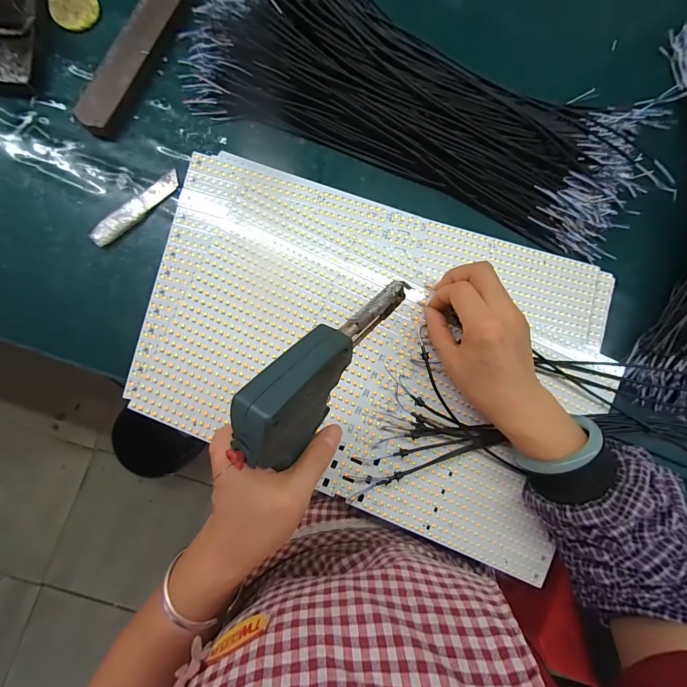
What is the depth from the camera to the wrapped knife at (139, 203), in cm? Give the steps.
Edges: (92, 241), (177, 178)
Real size across the view ≈ 10.7 cm
Size in pixels = √((177 - 92)² + (241 - 178)²) = 106 px
Focal length ≈ 340 px
Depth = focal length × real size / size in pixels = 340 × 10.7 / 106 = 34.3 cm
